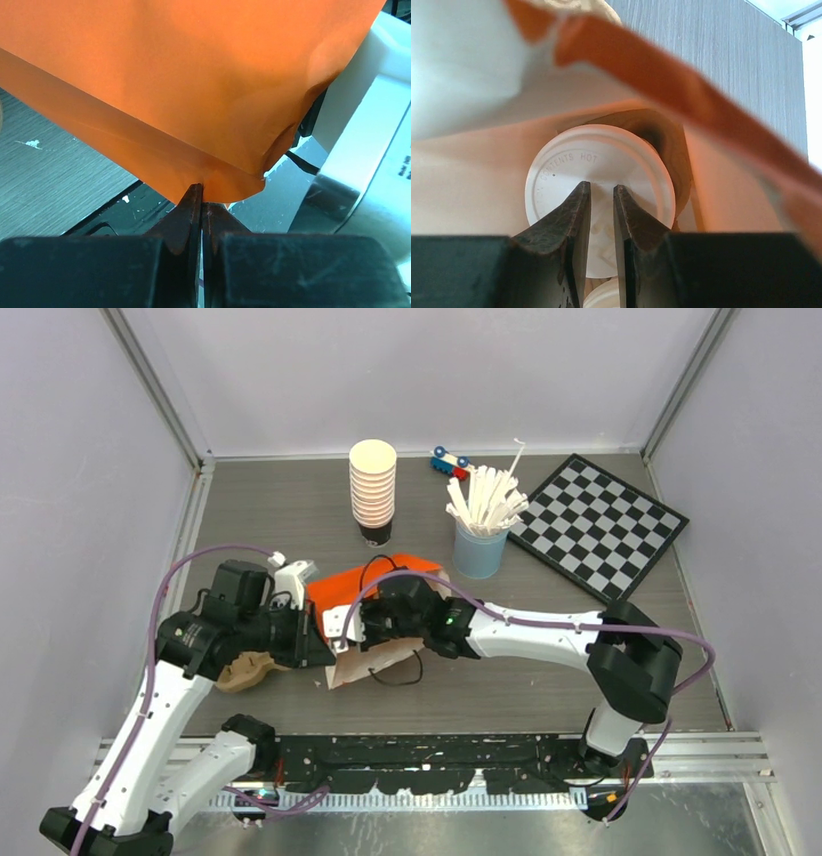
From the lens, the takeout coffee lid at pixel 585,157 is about 14.5 centimeters away.
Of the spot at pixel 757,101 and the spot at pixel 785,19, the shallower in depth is the spot at pixel 757,101.
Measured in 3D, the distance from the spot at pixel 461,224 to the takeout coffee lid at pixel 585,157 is 15.1 centimeters.
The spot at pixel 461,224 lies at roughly 22.6 centimeters from the camera.
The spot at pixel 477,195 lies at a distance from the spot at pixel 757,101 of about 45.9 centimeters.
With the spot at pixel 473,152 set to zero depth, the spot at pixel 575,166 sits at -9.3 centimeters.
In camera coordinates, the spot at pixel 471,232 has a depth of 22.9 centimeters.
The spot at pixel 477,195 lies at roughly 23.7 centimeters from the camera.
